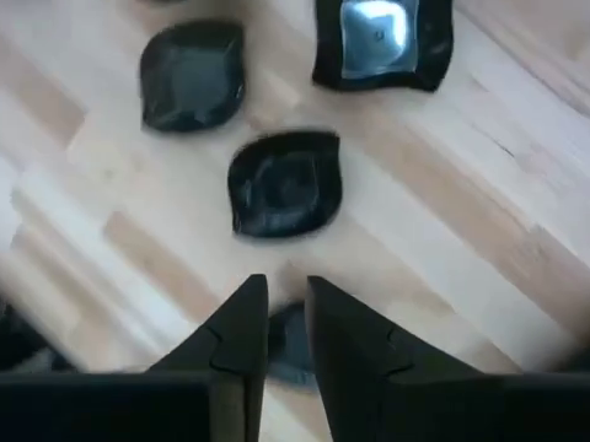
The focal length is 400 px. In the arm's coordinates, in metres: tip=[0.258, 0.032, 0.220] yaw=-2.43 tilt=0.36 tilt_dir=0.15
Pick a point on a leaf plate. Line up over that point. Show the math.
Leaf plate: at (284, 182)
Spot straight below the gripper: (348, 200)
Offset right in the image ≈ -0.046 m
Offset up in the image ≈ 0.015 m
Image right, in the arm's axes = (cos(yaw), sin(yaw)) = (cos(-2.43), sin(-2.43)) = (-0.757, -0.653)
Image up, in the arm's axes = (-sin(yaw), cos(yaw)) = (0.653, -0.757)
Move = offset right · image right + offset up · image up = -0.046 · (-0.757, -0.653) + 0.015 · (0.653, -0.757) = (0.045, 0.019) m
Target = tip + move = (0.258, 0.032) + (0.045, 0.019) = (0.303, 0.051) m
Distance to move = √(0.045² + 0.019²) = 0.049 m
Lined up to begin with (within 0.02 m)? 0.049 ≥ 0.02, so no
